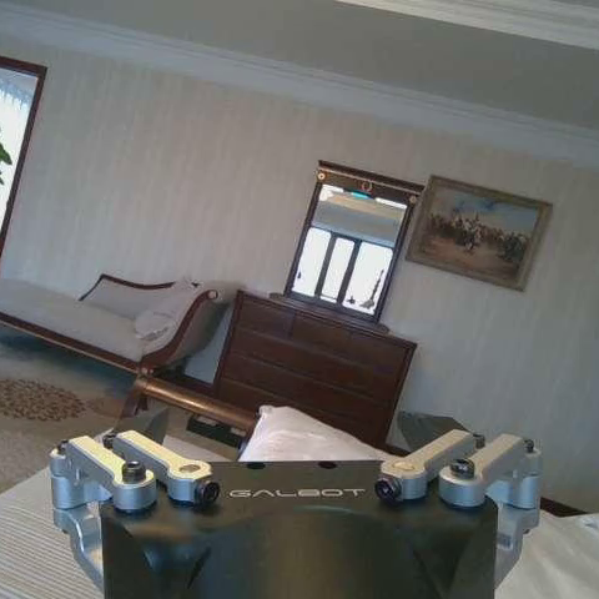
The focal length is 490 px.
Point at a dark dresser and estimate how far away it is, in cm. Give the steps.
Pixel: (330, 367)
Endpoints: (226, 343), (400, 390)
Size in the image = √((400 - 226)² + (390 - 343)²) = 180 px
Physical size ≈ 112.8 cm
Distance = focal length × physical size / size in the image = 490 × 112.8 / 180 = 307.1 cm
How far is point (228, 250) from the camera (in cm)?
367.0
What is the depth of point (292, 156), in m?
3.56
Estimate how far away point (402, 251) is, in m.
3.43
